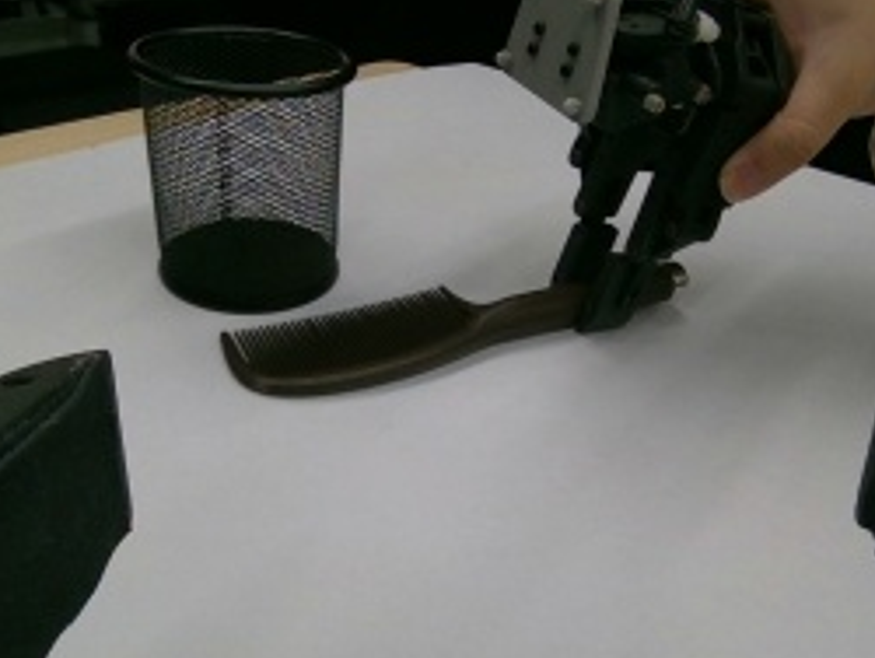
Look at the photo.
Pulling the cup toward the side edge of the photo it's closest to: right or left?
left

Scanning this photo from top to bottom, which do you reach first, the cup or the comb?
the cup

Turn the image upside down: which of the comb or the cup would now appear lower?
the cup

